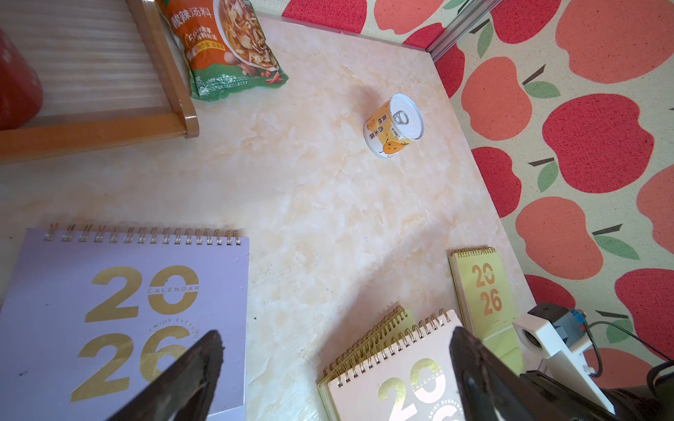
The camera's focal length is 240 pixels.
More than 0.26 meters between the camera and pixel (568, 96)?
Yes.
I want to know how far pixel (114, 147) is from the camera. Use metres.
0.195 meters.
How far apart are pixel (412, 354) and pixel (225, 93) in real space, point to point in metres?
0.335 meters.
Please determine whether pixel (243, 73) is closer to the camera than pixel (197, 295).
No.
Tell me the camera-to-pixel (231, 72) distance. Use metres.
0.264 meters.
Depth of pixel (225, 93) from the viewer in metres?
0.269 meters.
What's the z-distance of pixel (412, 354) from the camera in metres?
0.243 meters.
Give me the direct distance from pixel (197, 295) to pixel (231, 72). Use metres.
0.221 meters.
